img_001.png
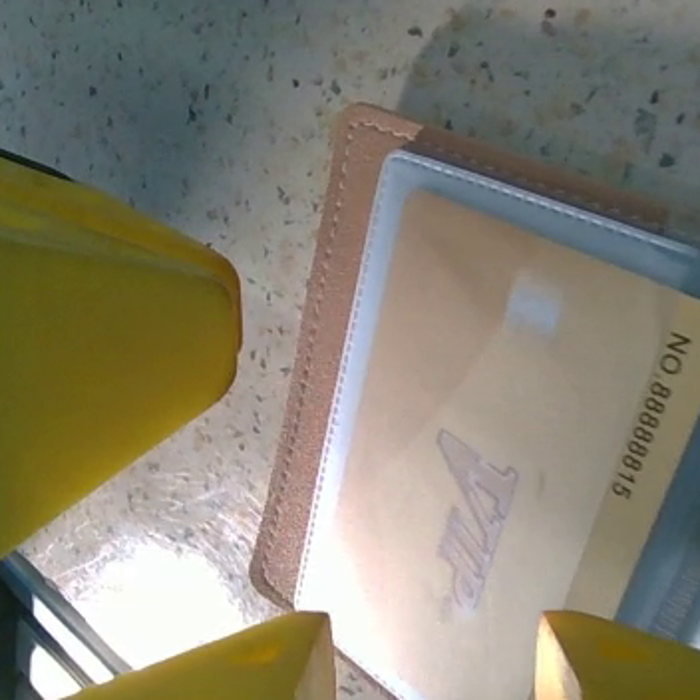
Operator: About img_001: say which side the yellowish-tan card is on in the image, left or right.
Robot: right
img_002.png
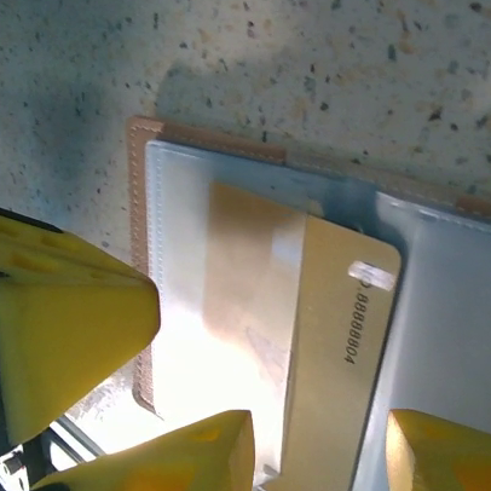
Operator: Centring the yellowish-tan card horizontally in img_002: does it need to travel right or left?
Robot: left
